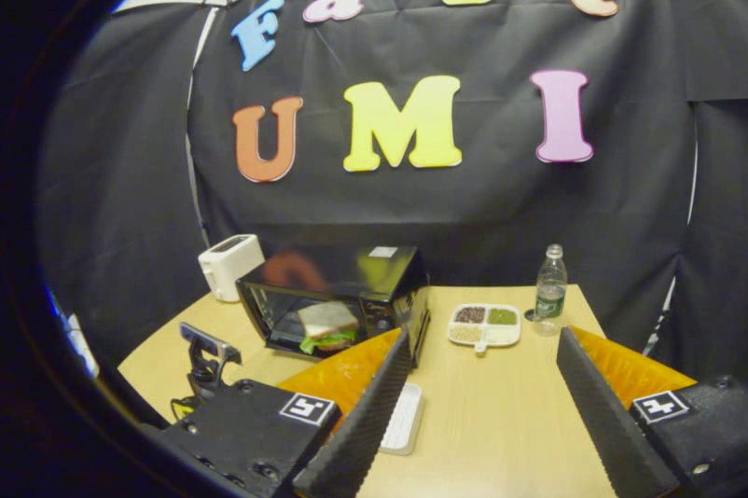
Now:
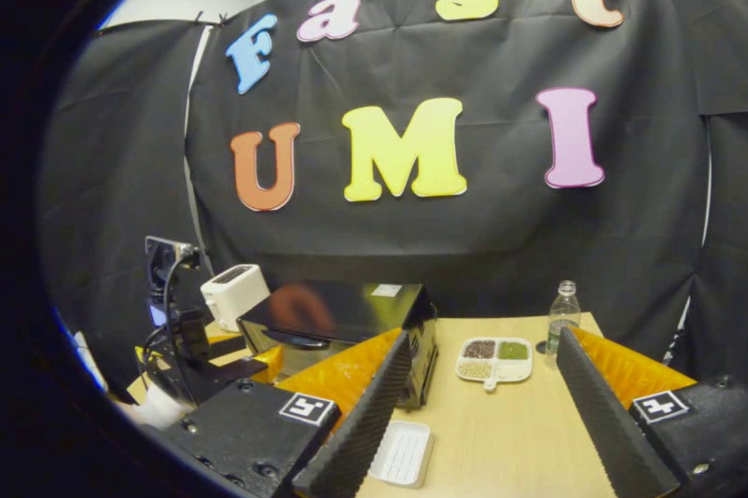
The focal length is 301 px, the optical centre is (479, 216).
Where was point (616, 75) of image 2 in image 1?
[608, 60]
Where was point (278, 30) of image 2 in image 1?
[284, 11]
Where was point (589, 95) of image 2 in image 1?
[581, 78]
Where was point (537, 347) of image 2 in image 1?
[526, 314]
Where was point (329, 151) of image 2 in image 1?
[330, 124]
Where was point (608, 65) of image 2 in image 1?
[601, 51]
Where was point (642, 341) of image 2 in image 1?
[628, 320]
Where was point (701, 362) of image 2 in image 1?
[687, 343]
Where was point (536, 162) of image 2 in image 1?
[529, 138]
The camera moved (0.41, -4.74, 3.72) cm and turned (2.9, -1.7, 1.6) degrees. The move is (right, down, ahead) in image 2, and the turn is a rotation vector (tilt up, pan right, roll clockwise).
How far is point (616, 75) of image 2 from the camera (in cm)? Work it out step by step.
In image 1: (608, 60)
Lens distortion: too large to triangulate
Depth ≈ 68.7 cm
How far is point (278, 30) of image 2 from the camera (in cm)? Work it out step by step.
In image 1: (284, 11)
Lens distortion: too large to triangulate
Depth ≈ 68.2 cm
